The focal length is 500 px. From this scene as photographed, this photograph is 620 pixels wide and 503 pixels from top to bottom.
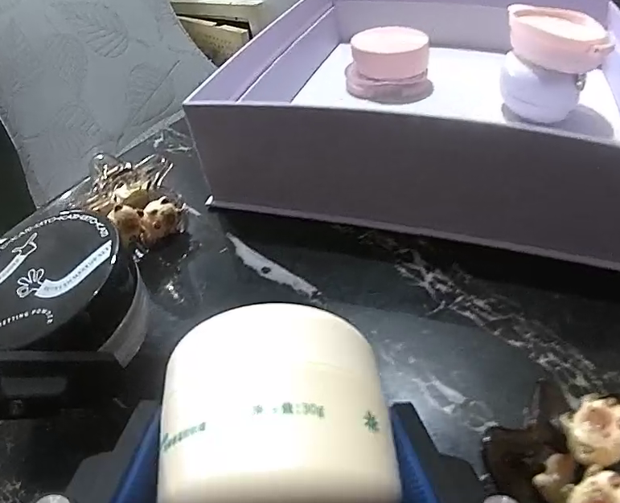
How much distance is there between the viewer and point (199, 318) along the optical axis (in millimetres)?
200

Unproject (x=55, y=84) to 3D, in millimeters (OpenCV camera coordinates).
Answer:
(-422, -289, 721)

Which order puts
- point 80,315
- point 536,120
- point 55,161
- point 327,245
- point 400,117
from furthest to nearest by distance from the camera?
point 55,161 → point 536,120 → point 327,245 → point 400,117 → point 80,315

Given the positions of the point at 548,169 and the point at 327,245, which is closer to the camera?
the point at 548,169

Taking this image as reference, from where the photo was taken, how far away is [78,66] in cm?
74.6

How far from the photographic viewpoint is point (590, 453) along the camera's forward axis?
9.9 cm

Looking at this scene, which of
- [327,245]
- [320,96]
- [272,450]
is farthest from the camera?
[320,96]

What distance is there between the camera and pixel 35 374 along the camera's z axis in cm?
12.0

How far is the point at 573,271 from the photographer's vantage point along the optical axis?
191 mm

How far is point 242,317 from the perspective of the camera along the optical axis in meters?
0.105

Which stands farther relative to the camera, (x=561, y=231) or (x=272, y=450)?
(x=561, y=231)

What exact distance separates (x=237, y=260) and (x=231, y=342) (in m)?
0.124

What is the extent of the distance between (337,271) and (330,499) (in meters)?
0.134

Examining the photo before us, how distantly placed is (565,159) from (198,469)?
161 millimetres

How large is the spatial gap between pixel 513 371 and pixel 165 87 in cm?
85.0

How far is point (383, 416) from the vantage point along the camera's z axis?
97mm

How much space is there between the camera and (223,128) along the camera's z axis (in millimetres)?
214

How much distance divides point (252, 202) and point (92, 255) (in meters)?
0.104

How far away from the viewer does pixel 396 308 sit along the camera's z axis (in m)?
0.190

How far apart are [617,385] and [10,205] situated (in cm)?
100.8

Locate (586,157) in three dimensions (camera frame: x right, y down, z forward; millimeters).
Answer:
(103, -36, 161)

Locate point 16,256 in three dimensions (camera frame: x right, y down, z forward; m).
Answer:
(-0.106, 0.001, 0.157)

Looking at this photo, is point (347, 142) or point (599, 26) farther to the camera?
point (599, 26)
